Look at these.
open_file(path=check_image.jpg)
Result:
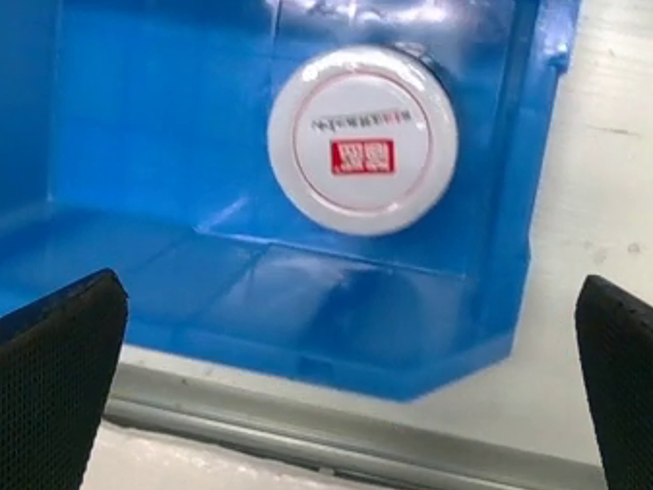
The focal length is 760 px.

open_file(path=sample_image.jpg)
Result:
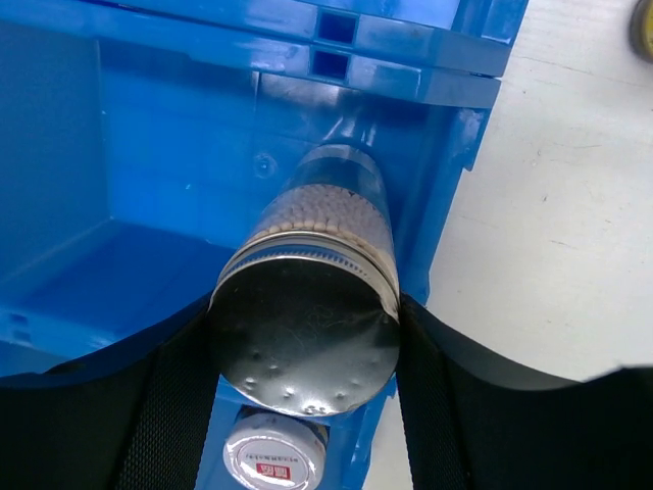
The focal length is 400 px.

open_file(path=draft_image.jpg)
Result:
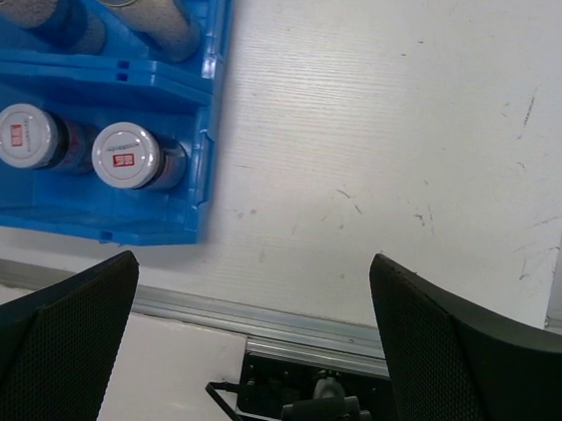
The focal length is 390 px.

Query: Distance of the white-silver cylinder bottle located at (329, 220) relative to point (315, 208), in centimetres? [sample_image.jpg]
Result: 0.9 centimetres
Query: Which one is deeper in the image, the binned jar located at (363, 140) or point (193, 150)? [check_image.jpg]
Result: point (193, 150)
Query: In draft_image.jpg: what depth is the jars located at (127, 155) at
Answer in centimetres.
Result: 35.4 centimetres
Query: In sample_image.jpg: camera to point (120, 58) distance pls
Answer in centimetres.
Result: 24.0 centimetres
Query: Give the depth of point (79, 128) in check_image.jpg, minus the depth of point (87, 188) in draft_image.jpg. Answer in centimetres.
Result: -9.7 centimetres
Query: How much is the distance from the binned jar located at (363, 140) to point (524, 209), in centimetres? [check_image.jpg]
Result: 7.8 centimetres
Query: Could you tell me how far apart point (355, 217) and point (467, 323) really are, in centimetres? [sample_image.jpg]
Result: 18.5 centimetres
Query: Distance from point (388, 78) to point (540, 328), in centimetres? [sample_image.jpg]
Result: 23.2 centimetres
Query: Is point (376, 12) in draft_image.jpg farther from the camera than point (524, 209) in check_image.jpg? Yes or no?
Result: yes
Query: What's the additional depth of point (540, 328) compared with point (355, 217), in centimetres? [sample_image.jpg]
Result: 14.1 centimetres
